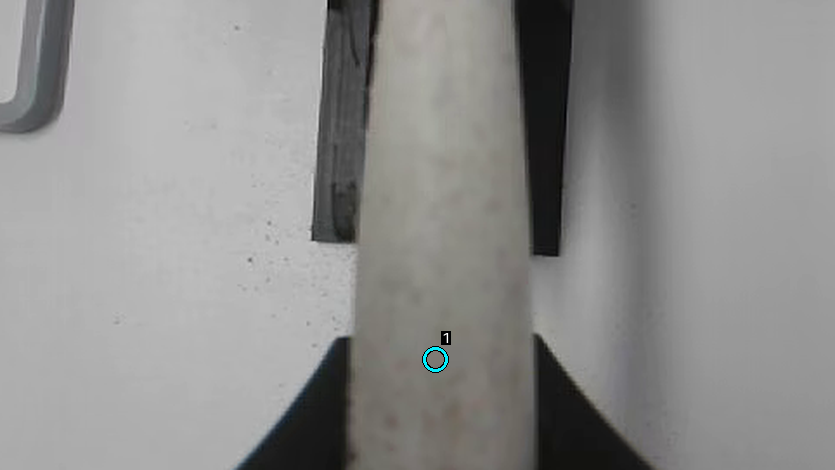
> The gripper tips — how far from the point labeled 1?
approx 44 mm
